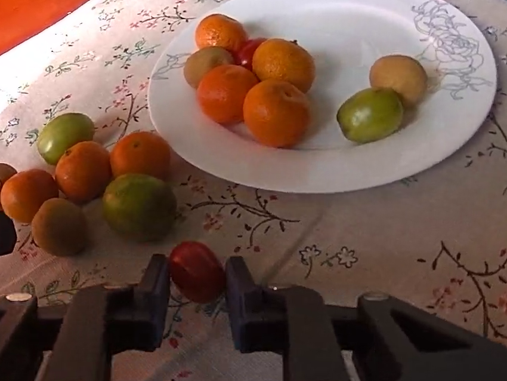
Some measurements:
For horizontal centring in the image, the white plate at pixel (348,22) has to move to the left.
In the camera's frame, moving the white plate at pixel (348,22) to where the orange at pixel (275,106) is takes 7 cm to the left, 7 cm down and 8 cm back.
